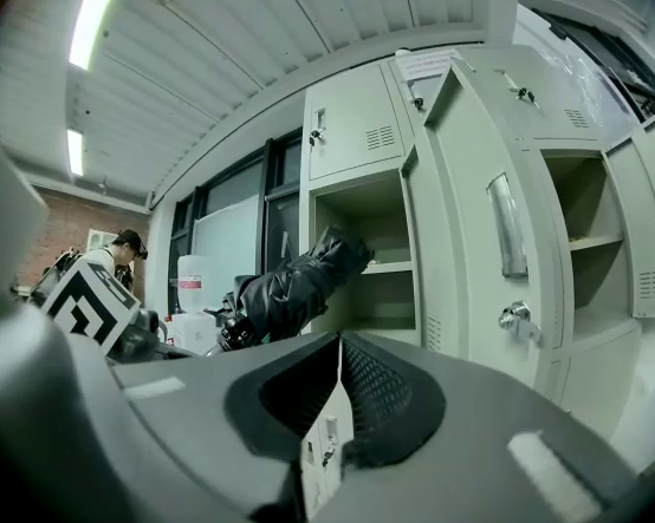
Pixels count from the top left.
The camera's distance to point (x=374, y=322) comes out to 67 cm.
Measured from the camera, point (x=432, y=139) is 20 cm away.
From where the picture was taken, point (x=300, y=348) is about 8 cm away.
